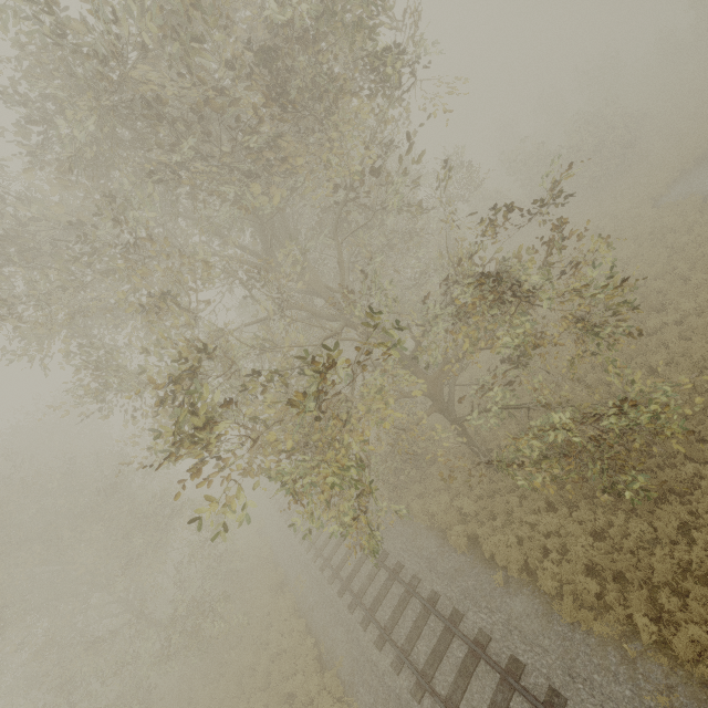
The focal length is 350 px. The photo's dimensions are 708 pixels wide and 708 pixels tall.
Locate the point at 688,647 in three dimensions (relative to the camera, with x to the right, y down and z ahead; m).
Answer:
(6.92, 6.07, 7.32)

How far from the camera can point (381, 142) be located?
8812 mm

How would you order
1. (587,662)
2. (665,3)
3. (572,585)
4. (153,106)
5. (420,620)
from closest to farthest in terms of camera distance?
(153,106) < (587,662) < (572,585) < (420,620) < (665,3)

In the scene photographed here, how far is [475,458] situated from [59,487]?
1897 centimetres

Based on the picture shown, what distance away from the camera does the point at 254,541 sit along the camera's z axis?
23.1 m

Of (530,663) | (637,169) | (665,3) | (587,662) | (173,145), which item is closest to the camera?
(173,145)

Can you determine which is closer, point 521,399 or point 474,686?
point 474,686

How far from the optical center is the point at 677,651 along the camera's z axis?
743 centimetres

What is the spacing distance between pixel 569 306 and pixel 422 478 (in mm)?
11811

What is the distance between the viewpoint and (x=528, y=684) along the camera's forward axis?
328 inches

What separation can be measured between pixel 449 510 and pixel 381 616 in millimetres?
4443

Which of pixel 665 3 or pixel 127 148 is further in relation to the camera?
pixel 665 3

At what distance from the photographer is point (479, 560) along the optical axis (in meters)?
11.7

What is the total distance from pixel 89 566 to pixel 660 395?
22.6 metres

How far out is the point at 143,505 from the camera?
52.2 feet

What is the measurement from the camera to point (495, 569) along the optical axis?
438 inches

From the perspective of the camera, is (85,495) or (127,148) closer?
(127,148)

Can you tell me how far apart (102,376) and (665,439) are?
15.4 m

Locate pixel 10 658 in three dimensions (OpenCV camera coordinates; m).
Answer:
(-20.01, 17.76, 20.62)

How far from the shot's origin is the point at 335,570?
51.0 feet

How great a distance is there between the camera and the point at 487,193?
93.8 feet

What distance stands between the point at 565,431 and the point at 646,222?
16.7 metres

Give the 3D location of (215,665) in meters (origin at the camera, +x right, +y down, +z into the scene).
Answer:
(-6.73, 15.09, 17.16)
